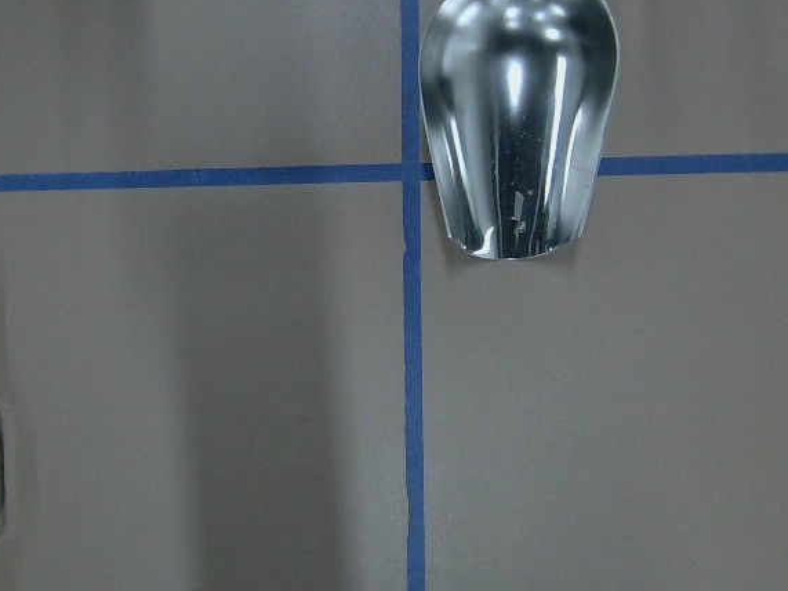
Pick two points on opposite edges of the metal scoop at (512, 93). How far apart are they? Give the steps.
Real size ≈ 9.5 cm
Edges: (421, 93), (613, 93)
Size in the image = 613 − 421 = 192 px
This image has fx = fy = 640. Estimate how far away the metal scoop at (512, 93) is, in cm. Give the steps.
Distance from the camera = focal length × real size / size in the image = 640 × 9.5 / 192 = 31.7 cm
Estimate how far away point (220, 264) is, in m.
0.367
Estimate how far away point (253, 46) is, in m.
0.364
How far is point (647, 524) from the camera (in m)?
0.351
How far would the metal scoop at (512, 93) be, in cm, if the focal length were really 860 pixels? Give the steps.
Distance from the camera = focal length × real size / size in the image = 860 × 9.5 / 192 = 42.6 cm
